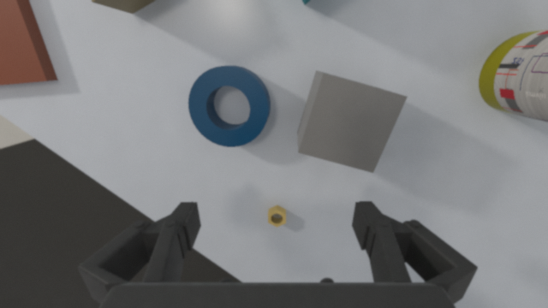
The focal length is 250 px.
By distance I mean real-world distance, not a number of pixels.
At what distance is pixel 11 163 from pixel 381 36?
2.063 ft

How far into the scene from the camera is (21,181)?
44.5cm

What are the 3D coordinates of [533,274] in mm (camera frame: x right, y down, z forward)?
(241, 112, 232)

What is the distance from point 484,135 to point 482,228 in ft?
0.287

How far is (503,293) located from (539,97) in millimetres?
212

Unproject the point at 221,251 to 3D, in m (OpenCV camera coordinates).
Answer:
(-0.053, 0.099, 0.251)

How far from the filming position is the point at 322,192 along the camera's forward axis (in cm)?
21.9

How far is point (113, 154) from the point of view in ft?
0.727

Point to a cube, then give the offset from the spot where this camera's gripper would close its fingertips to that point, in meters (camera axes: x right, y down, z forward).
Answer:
[348, 121], offset (0.042, -0.053, 0.004)

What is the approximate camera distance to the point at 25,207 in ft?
1.377

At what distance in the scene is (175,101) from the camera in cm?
20.1

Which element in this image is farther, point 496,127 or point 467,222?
point 467,222

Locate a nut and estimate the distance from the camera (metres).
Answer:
(274, 220), 0.228 metres

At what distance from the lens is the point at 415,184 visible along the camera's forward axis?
0.210 meters

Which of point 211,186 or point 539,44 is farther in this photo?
point 211,186

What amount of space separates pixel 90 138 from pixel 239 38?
15.7cm

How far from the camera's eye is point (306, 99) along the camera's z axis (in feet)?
0.631

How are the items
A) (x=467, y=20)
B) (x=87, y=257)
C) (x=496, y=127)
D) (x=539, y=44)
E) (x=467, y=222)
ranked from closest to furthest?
1. (x=539, y=44)
2. (x=467, y=20)
3. (x=496, y=127)
4. (x=467, y=222)
5. (x=87, y=257)

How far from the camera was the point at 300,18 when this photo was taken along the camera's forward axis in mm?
173
